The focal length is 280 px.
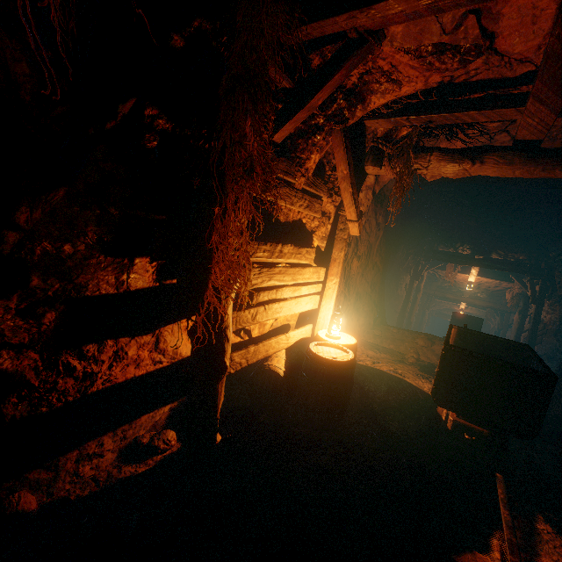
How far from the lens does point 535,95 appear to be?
8.17 ft

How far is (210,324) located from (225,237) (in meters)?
0.80

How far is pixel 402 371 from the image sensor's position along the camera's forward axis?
579 centimetres

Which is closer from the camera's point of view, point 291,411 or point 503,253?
point 291,411

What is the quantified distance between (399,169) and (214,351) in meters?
3.37

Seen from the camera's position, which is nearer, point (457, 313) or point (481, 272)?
point (457, 313)

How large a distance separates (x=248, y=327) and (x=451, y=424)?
292 cm

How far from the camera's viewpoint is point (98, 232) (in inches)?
82.4

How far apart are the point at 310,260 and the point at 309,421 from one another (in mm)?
2214

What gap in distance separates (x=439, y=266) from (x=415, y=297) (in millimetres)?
1882

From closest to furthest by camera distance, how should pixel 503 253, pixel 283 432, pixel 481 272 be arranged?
1. pixel 283 432
2. pixel 503 253
3. pixel 481 272

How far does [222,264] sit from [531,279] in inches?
498

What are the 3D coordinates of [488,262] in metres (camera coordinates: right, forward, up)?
(7.93, 10.73, 0.69)

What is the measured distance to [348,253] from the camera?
21.4ft

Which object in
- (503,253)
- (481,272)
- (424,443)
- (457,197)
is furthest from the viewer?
(481,272)

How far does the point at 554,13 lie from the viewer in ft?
7.06

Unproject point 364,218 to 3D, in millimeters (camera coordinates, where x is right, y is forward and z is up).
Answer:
(1985, 6652, 1486)

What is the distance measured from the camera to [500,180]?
6582mm

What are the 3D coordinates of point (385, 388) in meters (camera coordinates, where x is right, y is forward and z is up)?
(1.86, 5.02, -1.92)

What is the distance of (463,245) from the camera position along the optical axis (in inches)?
452

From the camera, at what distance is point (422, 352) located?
7.08 m

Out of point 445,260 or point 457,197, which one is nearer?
point 457,197

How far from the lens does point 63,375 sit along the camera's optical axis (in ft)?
7.20
